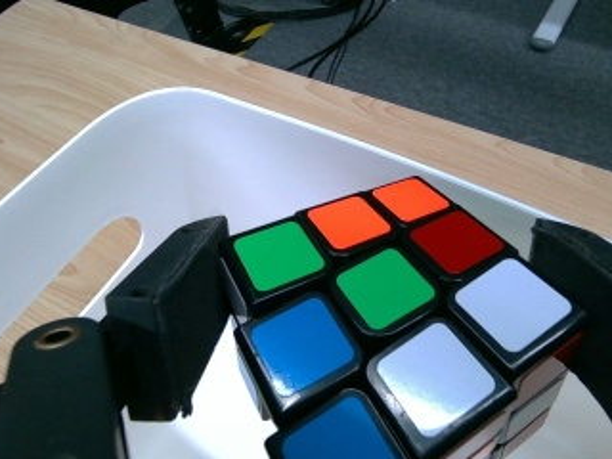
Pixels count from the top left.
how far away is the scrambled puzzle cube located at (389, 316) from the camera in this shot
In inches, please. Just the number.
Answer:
2.9
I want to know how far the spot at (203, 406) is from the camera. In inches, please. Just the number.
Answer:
9.7
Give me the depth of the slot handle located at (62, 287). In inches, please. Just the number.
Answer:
12.2
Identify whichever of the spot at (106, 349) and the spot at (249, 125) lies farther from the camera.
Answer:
spot at (249, 125)
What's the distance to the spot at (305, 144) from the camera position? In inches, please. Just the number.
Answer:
6.0
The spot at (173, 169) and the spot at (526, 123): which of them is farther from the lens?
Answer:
spot at (526, 123)
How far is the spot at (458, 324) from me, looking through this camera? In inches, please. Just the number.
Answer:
2.9
